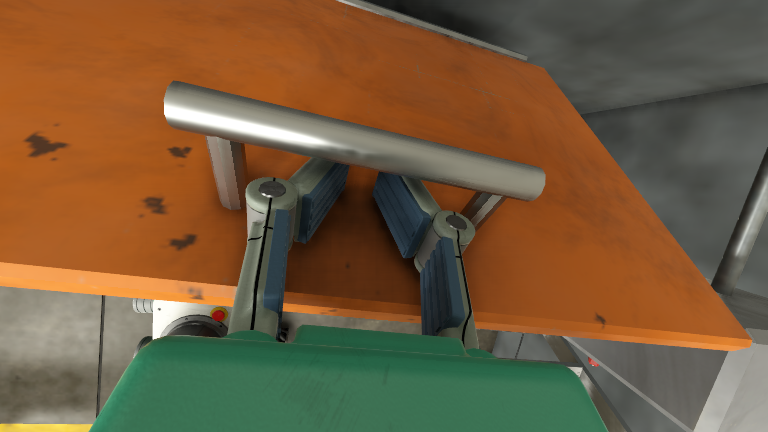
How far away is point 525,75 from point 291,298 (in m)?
0.336

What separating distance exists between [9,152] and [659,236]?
13.02 inches

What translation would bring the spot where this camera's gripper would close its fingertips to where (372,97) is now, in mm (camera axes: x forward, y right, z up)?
(71, 1, 66)

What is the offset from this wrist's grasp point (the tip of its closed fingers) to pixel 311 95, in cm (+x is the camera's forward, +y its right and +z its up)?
(5.2, -3.6, 6.0)

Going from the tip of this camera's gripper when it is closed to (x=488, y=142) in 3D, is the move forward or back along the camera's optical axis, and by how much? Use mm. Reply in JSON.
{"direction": "forward", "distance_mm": 77}

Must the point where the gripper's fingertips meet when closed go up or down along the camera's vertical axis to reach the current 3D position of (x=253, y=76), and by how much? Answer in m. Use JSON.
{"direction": "up", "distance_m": 0.069}

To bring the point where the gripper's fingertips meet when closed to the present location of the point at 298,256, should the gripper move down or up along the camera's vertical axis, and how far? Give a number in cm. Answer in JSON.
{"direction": "down", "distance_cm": 3.0}

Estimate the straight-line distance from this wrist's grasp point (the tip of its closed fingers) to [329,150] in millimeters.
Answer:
37

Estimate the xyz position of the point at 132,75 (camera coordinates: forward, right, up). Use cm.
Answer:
(14.5, -12.7, 7.1)

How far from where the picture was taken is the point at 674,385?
0.806 ft

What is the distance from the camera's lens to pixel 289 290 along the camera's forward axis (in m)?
0.102

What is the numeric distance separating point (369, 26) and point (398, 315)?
0.898 feet

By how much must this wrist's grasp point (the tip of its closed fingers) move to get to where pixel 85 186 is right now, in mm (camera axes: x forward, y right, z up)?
(-22, -99, -4)

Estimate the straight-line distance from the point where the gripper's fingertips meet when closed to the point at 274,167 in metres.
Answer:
0.043

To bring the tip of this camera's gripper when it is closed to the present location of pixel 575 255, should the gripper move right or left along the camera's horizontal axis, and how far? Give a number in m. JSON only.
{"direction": "right", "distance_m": 0.113}

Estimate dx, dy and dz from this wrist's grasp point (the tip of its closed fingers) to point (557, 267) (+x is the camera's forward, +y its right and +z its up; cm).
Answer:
(2.0, 9.7, -4.1)

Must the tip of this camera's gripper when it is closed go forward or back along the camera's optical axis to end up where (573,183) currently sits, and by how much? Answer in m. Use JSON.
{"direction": "forward", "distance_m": 0.075}

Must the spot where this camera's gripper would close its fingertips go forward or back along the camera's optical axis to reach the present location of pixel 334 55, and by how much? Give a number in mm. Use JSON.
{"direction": "forward", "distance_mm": 93}

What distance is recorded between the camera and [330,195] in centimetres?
11.4

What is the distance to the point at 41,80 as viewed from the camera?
0.128 m
